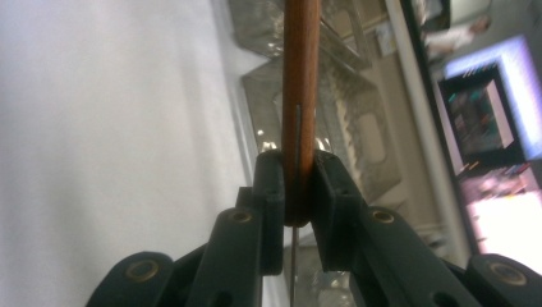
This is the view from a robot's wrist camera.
[request] So how far is the handle at (301, 96) from the spot at (260, 102)?
A: 17.9 centimeters
B: 11.0 centimeters
[reply] A
[request] Estimate depth: the spot at (309, 260).
A: 24.3 centimeters
B: 44.3 centimeters
[reply] A
[request] Please report the distance between the lens and the spot at (298, 41).
A: 3.8 centimeters
B: 8.2 centimeters
C: 17.5 centimeters
[reply] B
[request] Checking: how far is the handle at (301, 96) from my camera right now?
A: 2.1 centimeters
B: 1.0 centimeters
C: 8.6 centimeters
D: 4.3 centimeters
[reply] C
[request] Would you say the spot at (387, 229) lies more than 10 centimeters from where the camera is?
A: Yes
B: No
[reply] B
[request] Say the depth of the spot at (260, 102).
A: 26.2 centimeters
B: 9.3 centimeters
C: 5.6 centimeters
D: 15.6 centimeters
[reply] A
[request] From the camera's point of view, is the spot at (147, 56) or the spot at (118, 124) farther away?
A: the spot at (147, 56)
B: the spot at (118, 124)
[reply] A
